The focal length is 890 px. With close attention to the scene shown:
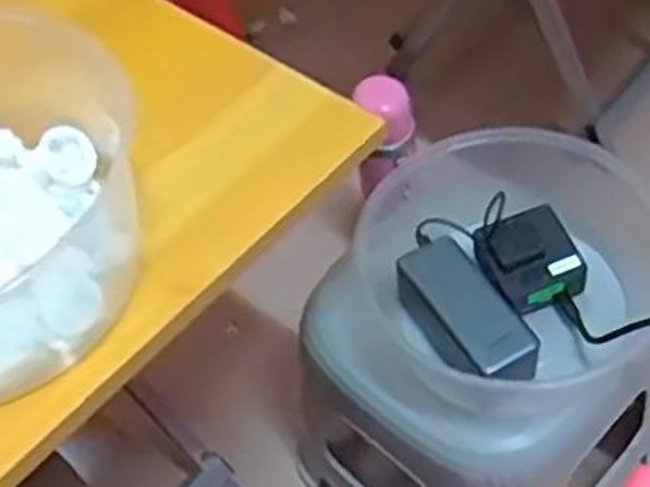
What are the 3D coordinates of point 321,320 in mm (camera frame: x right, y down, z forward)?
(-1, 63, 723)

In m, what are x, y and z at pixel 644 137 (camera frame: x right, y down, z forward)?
(0.499, -0.168, 1.351)

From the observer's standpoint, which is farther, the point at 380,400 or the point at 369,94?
the point at 369,94

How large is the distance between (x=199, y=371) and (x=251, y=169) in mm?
540

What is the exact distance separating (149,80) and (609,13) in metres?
0.82

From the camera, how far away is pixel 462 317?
0.67 m

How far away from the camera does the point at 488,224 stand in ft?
2.37

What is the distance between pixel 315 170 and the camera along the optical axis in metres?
0.57

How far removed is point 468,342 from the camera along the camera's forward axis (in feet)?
2.14

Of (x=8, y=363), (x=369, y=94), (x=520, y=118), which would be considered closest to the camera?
(x=8, y=363)

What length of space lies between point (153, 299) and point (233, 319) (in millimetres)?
550

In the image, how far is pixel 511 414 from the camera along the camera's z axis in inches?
26.21

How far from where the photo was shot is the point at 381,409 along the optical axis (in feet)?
2.25

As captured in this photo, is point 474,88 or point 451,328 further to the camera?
point 474,88

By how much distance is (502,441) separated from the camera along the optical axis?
0.66 m

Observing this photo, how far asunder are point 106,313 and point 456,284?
0.935 ft

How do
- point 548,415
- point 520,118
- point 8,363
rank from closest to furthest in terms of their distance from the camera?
point 8,363 < point 548,415 < point 520,118

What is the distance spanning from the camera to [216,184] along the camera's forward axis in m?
0.58

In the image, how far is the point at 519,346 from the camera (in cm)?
64.5

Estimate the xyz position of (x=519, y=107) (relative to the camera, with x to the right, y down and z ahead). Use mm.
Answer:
(329, -228, 1496)

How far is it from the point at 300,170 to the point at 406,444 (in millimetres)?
242

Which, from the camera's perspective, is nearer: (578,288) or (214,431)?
(578,288)

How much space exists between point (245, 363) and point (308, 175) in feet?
1.76
